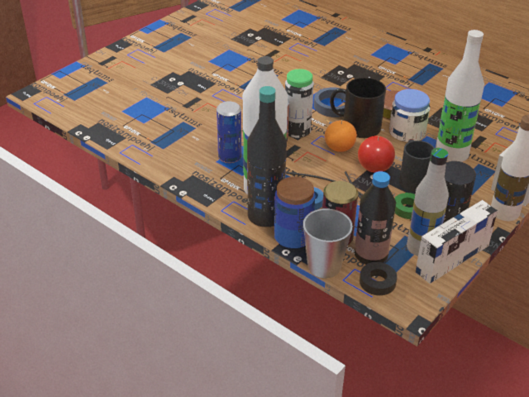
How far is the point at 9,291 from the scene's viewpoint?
1.81 metres

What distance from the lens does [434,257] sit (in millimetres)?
1443

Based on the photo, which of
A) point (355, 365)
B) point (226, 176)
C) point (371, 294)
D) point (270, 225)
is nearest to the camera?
point (371, 294)

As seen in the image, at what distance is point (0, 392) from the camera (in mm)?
2304

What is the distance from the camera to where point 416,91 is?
181.5 cm

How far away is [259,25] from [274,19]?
5.7cm

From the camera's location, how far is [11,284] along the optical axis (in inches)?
69.87

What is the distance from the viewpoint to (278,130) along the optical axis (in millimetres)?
1482

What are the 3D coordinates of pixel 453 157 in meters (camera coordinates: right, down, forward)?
(0.420, -0.091, 1.763)

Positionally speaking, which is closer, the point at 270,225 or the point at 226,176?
the point at 270,225

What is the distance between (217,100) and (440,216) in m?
0.71

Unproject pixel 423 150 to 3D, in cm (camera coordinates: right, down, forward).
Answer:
(34.0, -10.2, 169.4)

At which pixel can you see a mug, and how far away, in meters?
[363, 108], 1.788 meters

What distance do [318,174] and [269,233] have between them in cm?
22.1

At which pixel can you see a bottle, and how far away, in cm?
(429,201), 145.2 cm

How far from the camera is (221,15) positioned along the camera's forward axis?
7.542 ft

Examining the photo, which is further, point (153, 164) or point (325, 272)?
point (153, 164)

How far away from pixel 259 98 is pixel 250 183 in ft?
0.55

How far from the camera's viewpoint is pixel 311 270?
150.1 cm
